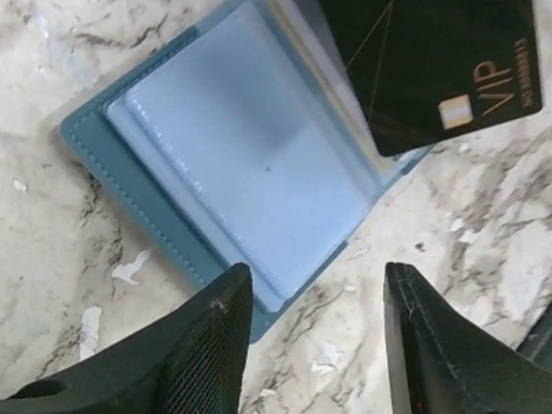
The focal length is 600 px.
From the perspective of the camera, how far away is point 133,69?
205 millimetres

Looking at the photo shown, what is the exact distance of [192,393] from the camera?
0.089 metres

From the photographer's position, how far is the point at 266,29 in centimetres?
22.3

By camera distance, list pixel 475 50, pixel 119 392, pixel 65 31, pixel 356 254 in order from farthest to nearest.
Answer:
pixel 356 254 → pixel 65 31 → pixel 475 50 → pixel 119 392

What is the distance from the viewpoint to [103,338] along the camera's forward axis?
0.213 m

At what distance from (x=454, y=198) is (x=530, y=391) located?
0.732 feet

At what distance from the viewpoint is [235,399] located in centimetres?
12.4

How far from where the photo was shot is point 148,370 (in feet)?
0.272

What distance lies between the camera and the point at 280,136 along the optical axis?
0.224 meters

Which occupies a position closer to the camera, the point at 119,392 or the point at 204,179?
the point at 119,392

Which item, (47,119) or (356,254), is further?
(356,254)

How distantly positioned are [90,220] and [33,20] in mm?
66

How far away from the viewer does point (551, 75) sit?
30.8 cm

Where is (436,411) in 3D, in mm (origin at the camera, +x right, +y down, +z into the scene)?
(19, 24, 70)

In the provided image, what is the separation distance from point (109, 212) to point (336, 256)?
9.4 centimetres

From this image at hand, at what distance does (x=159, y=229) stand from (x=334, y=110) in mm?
83

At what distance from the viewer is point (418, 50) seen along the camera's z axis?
0.525ft

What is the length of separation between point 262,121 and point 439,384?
0.158 metres

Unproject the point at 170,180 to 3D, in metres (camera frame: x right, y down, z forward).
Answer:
(-0.034, -0.009, 0.204)

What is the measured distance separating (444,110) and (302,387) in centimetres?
13.5

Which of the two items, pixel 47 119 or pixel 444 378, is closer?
pixel 444 378

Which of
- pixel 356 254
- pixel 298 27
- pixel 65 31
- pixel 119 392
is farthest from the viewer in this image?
pixel 356 254

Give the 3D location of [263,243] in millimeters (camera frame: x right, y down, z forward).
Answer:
(-4, 13, 221)
